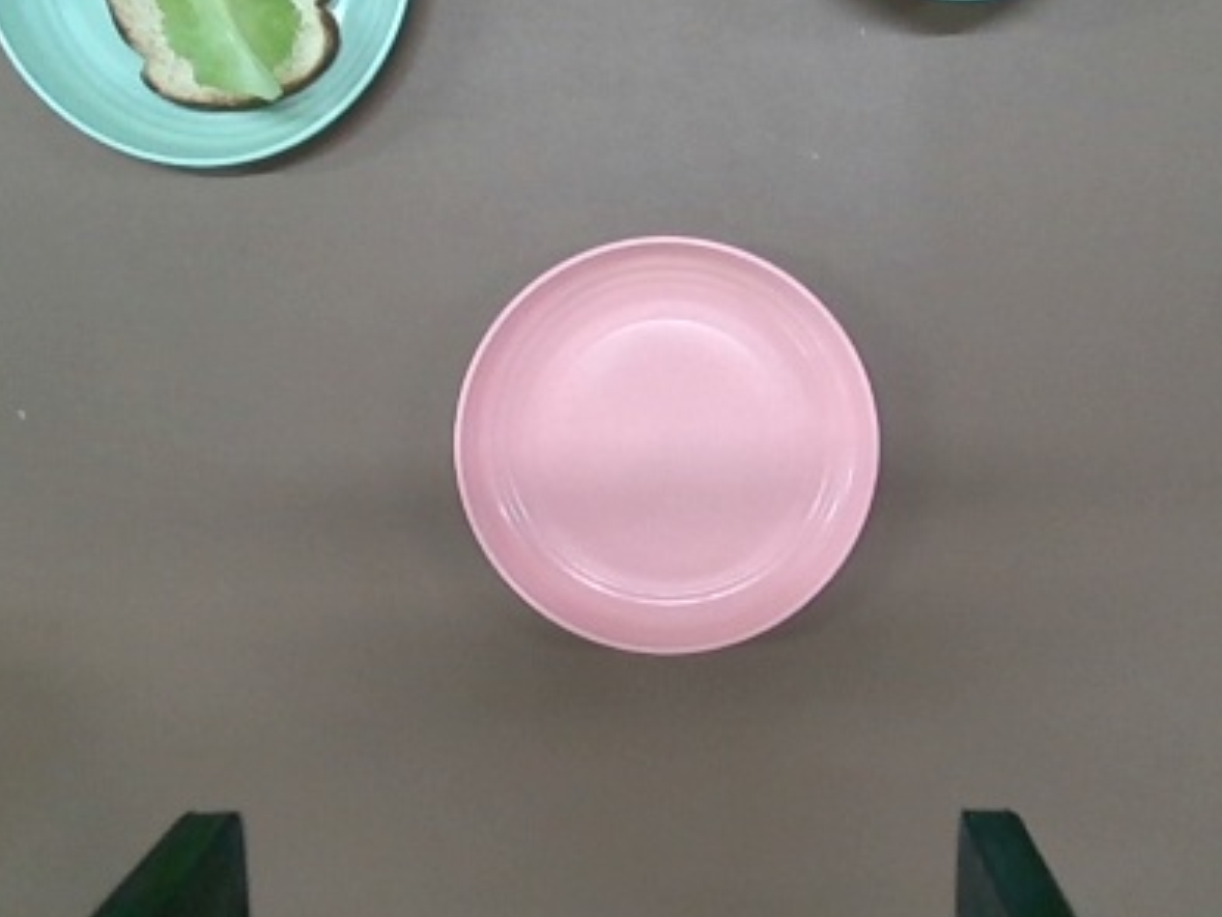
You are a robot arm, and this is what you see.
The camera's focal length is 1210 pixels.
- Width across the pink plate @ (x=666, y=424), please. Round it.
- To fit around the pink plate @ (x=666, y=424), the fingers should spread 19 centimetres.
